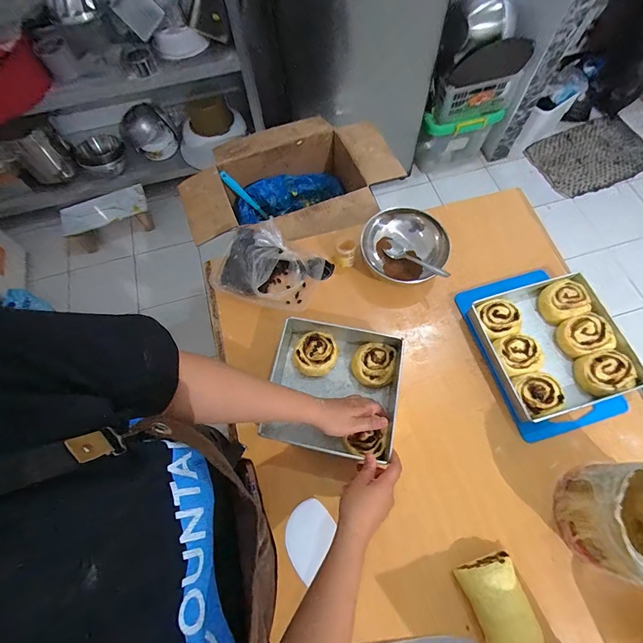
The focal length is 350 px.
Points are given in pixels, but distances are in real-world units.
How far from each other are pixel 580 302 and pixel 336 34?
4.464ft

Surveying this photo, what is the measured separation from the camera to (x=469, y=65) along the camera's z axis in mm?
1273

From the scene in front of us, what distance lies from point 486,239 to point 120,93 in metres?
1.34

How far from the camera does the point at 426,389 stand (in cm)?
63.4

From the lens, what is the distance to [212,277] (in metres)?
0.69

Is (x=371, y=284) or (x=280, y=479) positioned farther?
(x=371, y=284)

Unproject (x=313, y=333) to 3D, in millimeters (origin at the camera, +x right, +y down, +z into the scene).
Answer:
(-14, 21, 640)

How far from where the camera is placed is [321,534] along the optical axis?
53.7 centimetres

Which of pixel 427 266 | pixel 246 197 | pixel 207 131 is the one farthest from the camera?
pixel 207 131

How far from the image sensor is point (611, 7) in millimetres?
1712

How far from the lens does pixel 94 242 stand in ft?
4.96

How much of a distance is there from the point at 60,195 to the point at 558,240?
2.17 m

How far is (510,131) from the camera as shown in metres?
1.58

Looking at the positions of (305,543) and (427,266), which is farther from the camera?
(427,266)

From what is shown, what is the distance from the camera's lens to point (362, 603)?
1.677 feet

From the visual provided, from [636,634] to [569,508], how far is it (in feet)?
0.58

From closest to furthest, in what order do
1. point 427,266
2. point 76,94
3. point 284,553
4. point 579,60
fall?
point 284,553 → point 427,266 → point 76,94 → point 579,60

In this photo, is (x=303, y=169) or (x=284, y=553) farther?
(x=303, y=169)

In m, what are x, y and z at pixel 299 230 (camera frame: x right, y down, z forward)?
(-0.051, -0.206, 0.790)

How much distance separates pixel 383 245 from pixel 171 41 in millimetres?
1124

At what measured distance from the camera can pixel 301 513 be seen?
55.2cm

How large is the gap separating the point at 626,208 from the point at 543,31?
2.882ft

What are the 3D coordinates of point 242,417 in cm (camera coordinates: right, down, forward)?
(-10.5, 12.8, 46.6)
